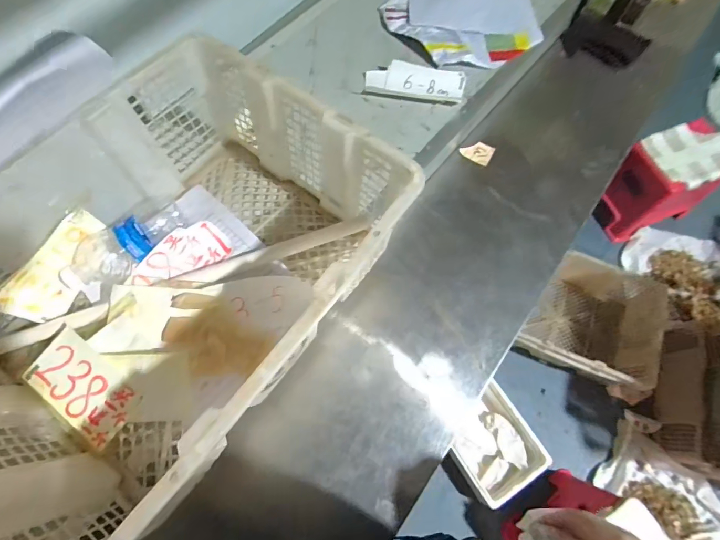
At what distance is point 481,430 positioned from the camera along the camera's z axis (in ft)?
3.77

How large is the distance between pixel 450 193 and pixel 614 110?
0.35 metres

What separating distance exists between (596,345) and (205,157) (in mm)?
1249

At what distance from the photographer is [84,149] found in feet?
1.44

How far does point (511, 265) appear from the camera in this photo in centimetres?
61.0

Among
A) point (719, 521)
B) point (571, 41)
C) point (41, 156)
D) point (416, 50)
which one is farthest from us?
point (719, 521)

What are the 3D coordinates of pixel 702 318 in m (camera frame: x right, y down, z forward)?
(1.161, 0.163, 1.306)

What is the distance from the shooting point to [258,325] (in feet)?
1.61

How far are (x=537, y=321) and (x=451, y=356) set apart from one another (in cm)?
93.9

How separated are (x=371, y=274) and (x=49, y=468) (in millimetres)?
440

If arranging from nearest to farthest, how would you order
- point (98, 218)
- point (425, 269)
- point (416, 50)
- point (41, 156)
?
1. point (41, 156)
2. point (98, 218)
3. point (425, 269)
4. point (416, 50)

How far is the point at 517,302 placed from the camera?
1.873 feet

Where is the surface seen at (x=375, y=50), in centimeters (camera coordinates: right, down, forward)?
(2.7, -38.2, 67.2)

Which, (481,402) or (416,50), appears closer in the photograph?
(416,50)

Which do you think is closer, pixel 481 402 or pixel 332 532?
pixel 332 532

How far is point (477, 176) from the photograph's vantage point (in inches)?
26.07

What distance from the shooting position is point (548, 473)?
1.12 metres

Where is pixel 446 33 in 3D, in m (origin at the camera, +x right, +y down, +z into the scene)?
(0.150, -0.411, 0.670)

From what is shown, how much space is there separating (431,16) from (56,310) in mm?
743

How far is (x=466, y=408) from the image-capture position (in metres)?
1.20

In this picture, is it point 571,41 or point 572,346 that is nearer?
point 571,41

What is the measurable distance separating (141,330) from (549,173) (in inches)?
25.99

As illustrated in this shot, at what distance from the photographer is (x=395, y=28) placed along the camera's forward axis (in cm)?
68.4
